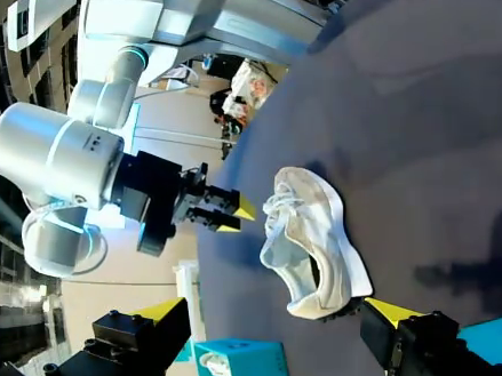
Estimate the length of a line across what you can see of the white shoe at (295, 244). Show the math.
Physical span ~ 13.7 cm
Opposite edges: (261, 257), (343, 228)
Span in pixels = sqrt((343 - 261)**2 + (257 - 228)**2) = 87 px
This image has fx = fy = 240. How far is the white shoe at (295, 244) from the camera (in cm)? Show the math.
Depth = focal length * physical span / span in pixels = 240 * 13.7 / 87 = 37.8 cm
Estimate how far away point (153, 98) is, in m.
2.499
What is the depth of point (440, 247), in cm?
24.8
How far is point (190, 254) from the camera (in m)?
2.313
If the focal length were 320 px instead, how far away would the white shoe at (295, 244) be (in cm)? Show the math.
Depth = focal length * physical span / span in pixels = 320 * 13.7 / 87 = 50.4 cm
